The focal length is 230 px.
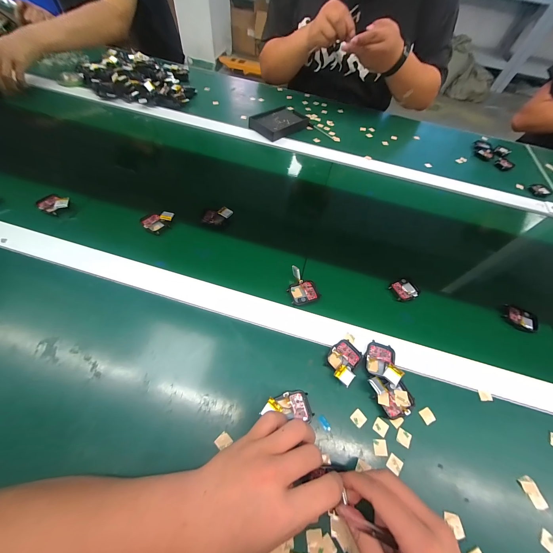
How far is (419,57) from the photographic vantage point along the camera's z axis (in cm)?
65.8

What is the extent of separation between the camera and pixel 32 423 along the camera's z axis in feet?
0.87

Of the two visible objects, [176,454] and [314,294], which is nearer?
[176,454]

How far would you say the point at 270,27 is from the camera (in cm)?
71.9

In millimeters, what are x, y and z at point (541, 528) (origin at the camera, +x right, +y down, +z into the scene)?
(282, 267, 248)

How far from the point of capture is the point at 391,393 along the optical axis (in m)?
0.29

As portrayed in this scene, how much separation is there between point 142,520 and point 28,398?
0.22 meters

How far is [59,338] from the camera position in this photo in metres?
0.30

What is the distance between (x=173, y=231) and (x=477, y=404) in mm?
518

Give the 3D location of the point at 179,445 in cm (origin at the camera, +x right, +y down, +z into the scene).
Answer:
(-10.6, 18.4, 25.5)

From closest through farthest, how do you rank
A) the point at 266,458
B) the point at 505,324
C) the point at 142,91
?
the point at 266,458 → the point at 505,324 → the point at 142,91

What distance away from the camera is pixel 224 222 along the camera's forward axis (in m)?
0.42

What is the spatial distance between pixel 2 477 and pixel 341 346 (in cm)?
40.7

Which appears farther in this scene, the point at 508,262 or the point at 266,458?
the point at 508,262

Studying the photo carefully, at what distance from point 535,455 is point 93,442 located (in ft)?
1.68

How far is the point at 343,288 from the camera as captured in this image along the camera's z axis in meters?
0.37

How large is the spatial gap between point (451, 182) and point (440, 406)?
1.670 ft

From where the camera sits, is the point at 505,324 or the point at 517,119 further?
the point at 517,119

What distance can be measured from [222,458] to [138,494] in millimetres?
71

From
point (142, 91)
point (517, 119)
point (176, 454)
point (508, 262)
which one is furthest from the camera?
point (517, 119)

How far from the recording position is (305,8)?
25.53 inches

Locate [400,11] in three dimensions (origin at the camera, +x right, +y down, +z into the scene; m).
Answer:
(0.317, -0.677, 0.597)

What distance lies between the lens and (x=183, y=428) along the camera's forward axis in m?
0.26
